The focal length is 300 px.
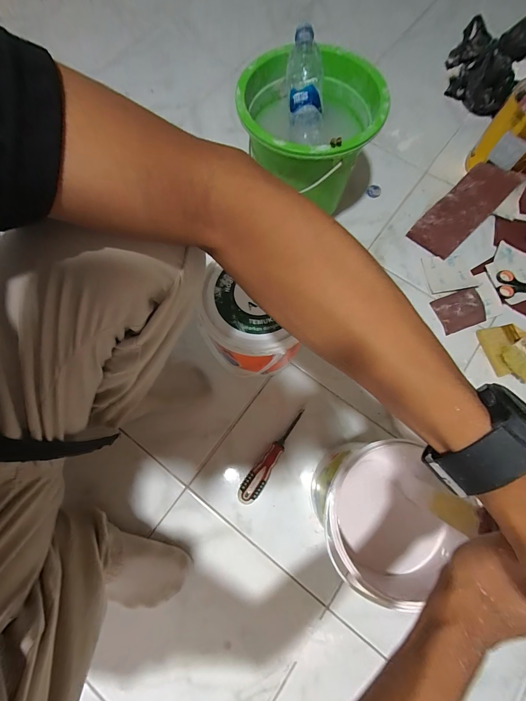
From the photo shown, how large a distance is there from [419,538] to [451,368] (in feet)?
1.213

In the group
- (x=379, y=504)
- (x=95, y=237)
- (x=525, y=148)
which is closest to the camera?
(x=95, y=237)

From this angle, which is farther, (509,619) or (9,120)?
(509,619)

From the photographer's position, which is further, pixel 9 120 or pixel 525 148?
pixel 525 148

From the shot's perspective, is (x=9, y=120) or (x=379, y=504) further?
(x=379, y=504)

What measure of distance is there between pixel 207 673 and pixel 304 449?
371 mm

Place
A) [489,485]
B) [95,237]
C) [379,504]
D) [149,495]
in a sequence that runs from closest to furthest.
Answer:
[489,485]
[95,237]
[379,504]
[149,495]

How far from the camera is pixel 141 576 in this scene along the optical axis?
477 mm

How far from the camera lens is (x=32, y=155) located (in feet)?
0.436

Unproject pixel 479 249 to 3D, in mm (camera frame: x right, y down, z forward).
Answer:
(493, -228, 685)

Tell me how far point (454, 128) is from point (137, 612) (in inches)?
51.12

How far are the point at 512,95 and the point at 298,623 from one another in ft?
3.613

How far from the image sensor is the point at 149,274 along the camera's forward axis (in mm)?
204

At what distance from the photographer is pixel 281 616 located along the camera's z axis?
484 mm

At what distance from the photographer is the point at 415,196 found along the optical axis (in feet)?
2.443

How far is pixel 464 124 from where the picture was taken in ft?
2.693

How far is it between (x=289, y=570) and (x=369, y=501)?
0.187 m

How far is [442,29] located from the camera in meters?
0.891

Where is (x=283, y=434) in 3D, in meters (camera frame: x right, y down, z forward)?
(0.038, 0.159, 0.563)

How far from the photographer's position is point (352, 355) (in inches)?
7.22

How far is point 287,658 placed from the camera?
472 millimetres

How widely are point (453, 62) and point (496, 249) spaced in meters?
0.650

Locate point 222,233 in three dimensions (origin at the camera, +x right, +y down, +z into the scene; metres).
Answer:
(-0.025, -0.071, 0.184)
